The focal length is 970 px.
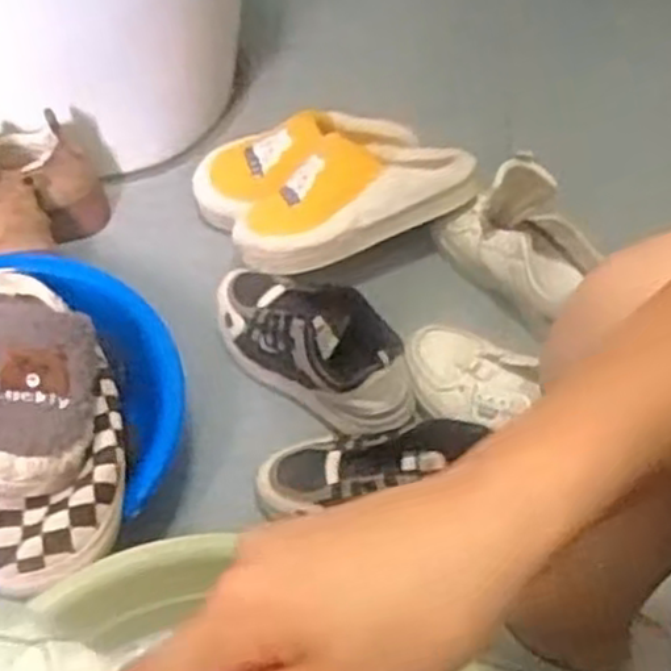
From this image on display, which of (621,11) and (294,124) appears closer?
(294,124)

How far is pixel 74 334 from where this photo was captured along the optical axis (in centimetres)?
77.9

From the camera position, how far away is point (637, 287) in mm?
461

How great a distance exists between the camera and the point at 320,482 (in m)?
0.826

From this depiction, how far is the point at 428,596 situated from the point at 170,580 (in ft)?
1.514

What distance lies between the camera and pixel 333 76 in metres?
1.267

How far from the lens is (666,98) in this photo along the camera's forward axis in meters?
1.373

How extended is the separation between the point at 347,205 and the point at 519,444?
2.224 ft

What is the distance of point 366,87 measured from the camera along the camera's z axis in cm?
131.2

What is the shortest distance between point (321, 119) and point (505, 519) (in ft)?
2.628

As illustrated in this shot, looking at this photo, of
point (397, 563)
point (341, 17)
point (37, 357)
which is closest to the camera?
point (397, 563)

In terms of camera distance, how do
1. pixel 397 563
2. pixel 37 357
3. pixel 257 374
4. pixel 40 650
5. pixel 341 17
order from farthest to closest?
pixel 341 17
pixel 257 374
pixel 37 357
pixel 40 650
pixel 397 563

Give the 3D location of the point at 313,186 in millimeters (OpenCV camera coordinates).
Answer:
(-22, -142, 961)

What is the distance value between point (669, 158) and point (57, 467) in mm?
992

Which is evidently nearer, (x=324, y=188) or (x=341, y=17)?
(x=324, y=188)

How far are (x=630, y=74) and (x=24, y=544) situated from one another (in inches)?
41.14

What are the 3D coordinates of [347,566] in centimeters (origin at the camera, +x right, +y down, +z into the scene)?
(0.4, 6.7, 27.4)

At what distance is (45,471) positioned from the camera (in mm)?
719

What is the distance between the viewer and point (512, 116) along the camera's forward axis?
4.471 feet

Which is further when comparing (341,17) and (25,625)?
(341,17)

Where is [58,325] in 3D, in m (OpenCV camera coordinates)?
(-0.221, -0.007, 0.772)

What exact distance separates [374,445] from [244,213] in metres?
0.304

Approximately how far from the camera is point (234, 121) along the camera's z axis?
46.62 inches
